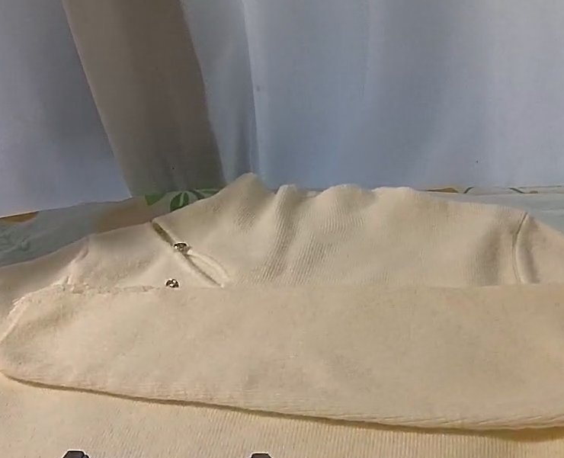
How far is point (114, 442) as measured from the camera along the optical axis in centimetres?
25.3

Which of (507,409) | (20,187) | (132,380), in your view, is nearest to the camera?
(507,409)

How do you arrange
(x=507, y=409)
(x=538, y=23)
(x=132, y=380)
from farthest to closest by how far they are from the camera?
(x=538, y=23) > (x=132, y=380) > (x=507, y=409)

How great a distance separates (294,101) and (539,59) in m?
0.220

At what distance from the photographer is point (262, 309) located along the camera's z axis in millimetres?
334

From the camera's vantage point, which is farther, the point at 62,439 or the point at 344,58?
the point at 344,58

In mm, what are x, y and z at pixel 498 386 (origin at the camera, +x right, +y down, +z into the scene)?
(104, 68, 248)

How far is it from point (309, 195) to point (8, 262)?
0.259 metres

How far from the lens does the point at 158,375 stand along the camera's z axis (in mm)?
293

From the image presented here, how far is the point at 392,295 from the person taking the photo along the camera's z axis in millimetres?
326

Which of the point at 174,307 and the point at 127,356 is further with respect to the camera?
the point at 174,307

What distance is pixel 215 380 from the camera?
11.16 inches

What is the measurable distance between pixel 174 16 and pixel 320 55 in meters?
0.131

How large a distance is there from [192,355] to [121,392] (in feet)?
0.144

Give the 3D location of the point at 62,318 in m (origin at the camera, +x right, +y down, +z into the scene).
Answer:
(-0.145, 0.058, 0.356)

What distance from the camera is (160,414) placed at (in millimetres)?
267

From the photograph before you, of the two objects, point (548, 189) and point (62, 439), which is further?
point (548, 189)

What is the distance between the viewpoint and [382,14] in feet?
1.483

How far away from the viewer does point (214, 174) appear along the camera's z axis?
0.550 metres

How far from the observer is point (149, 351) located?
0.313 meters

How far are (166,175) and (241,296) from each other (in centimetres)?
24.3

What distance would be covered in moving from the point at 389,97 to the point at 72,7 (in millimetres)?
286

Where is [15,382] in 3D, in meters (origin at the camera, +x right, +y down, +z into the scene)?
(-0.158, 0.089, 0.305)
